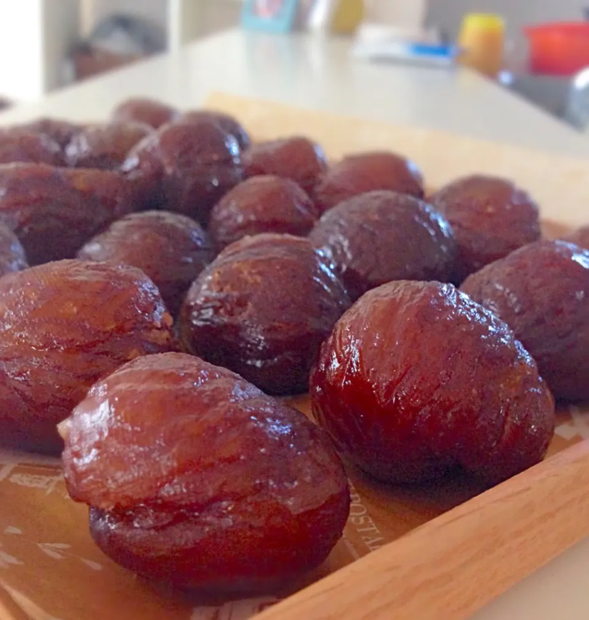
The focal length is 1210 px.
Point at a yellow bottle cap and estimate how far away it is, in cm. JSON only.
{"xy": [483, 21], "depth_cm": 185.0}
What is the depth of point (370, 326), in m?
0.912
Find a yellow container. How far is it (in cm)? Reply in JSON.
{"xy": [482, 43], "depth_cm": 186.7}
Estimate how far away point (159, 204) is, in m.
1.097
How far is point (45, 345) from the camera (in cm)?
91.9
